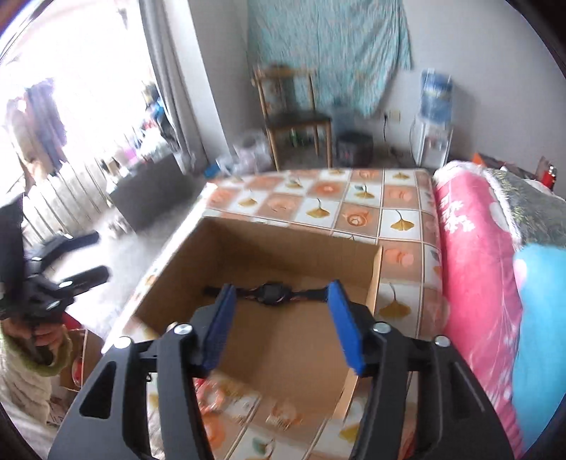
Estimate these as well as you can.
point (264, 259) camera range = 40.0 cm
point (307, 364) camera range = 27.4 cm
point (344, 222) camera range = 46.3 cm
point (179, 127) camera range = 148.5 cm
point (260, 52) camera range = 138.9 cm
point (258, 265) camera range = 41.5 cm
